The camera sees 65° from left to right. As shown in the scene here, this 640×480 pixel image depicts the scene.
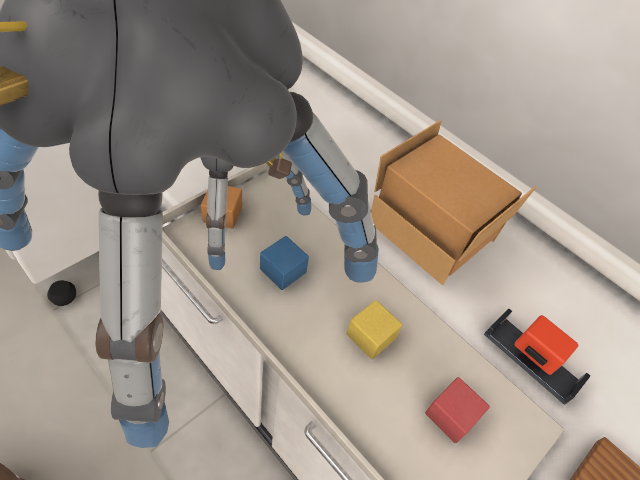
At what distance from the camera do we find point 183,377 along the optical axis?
159.6 centimetres

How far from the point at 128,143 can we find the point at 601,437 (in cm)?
85.2

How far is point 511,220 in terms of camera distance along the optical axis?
1039 millimetres

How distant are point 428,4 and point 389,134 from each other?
39.78 inches

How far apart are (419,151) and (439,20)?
1.268 meters

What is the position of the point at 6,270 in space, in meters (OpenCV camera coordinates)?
(-1.091, 0.106, 1.756)

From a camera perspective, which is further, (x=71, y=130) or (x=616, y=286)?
(x=616, y=286)

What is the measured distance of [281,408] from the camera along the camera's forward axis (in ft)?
3.703

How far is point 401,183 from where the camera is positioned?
830 mm

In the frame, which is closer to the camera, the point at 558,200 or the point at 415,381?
the point at 415,381

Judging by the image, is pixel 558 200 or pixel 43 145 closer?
pixel 43 145

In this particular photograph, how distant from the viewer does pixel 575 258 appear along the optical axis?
994mm

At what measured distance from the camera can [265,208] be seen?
97.3 cm

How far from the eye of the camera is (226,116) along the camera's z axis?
18.2 centimetres

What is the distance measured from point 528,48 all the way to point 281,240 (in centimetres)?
130.5

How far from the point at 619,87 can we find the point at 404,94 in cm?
88.0

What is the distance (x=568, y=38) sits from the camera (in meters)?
1.589

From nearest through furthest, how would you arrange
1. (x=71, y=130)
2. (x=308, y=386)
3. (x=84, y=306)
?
(x=71, y=130)
(x=308, y=386)
(x=84, y=306)

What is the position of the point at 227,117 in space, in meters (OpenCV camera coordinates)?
(-0.034, -0.044, 0.183)

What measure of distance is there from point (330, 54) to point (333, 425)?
2.884 feet

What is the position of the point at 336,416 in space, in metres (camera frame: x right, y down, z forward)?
(0.024, 0.259, 0.742)

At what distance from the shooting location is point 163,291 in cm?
145.6

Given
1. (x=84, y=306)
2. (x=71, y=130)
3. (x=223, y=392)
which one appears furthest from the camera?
(x=84, y=306)
